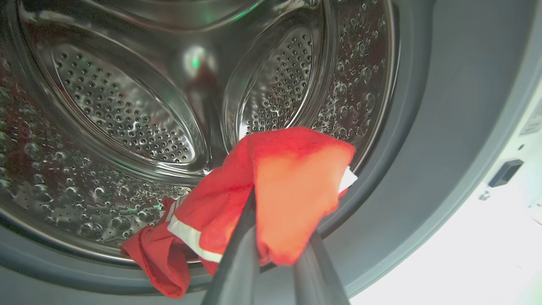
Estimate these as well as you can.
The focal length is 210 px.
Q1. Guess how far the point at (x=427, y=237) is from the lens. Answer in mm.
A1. approx. 177 mm

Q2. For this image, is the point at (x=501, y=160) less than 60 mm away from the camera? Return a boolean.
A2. false

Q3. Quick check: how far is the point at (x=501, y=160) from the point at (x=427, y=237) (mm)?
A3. approx. 82 mm

